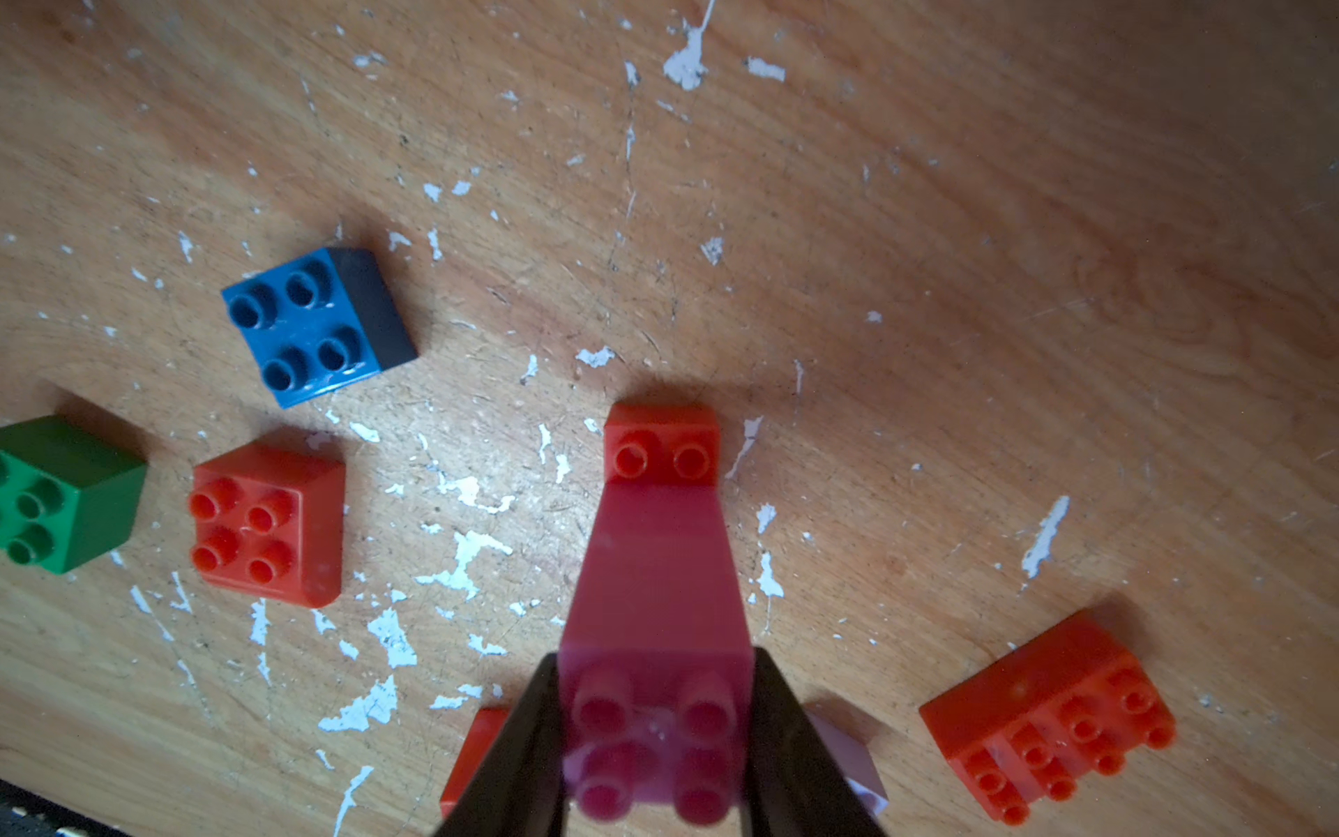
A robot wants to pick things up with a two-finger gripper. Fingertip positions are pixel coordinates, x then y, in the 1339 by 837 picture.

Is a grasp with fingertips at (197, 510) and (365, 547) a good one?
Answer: Yes

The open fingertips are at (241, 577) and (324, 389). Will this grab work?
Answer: No

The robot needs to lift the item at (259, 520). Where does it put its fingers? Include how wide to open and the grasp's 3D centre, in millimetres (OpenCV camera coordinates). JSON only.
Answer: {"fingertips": [[186, 564], [407, 528]], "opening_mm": 78, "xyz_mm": [-119, 42, 154]}

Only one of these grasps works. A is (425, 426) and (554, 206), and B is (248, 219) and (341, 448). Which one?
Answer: B

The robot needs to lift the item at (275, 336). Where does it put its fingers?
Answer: [[190, 289], [475, 316]]

